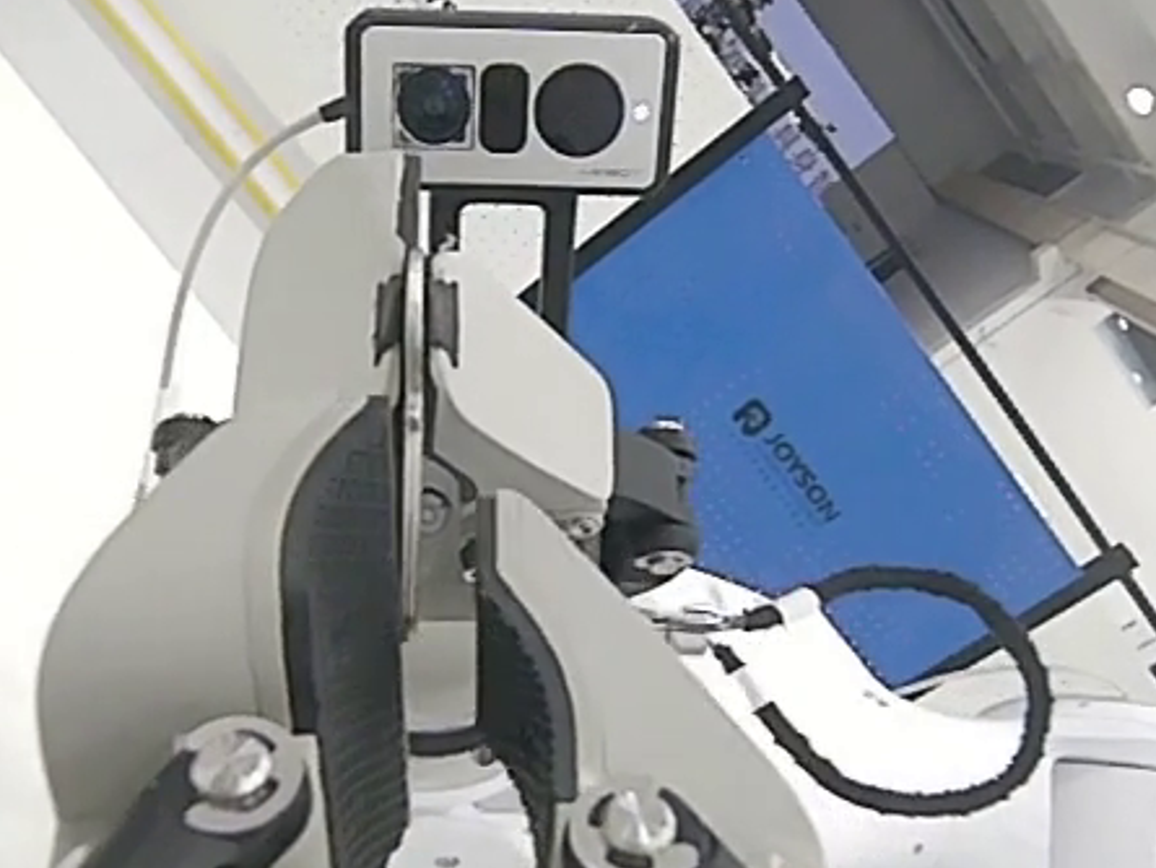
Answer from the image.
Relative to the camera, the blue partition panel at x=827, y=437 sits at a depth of 123.5 inches.
